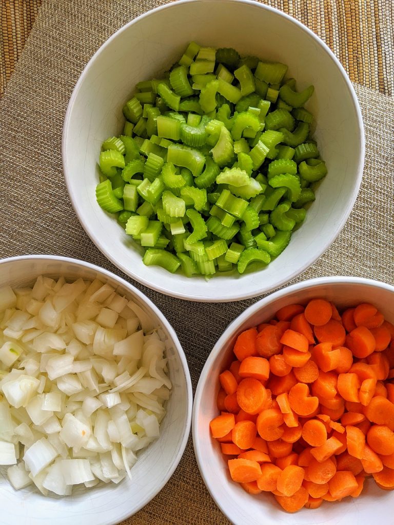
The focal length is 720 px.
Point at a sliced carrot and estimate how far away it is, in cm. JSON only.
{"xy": [270, 424], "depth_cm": 44.0}
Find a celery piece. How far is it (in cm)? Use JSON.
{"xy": [161, 259], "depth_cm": 44.7}
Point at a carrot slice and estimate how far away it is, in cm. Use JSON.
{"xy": [243, 470], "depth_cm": 43.8}
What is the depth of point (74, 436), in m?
0.445
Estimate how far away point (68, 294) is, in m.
0.458
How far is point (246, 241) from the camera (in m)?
0.447
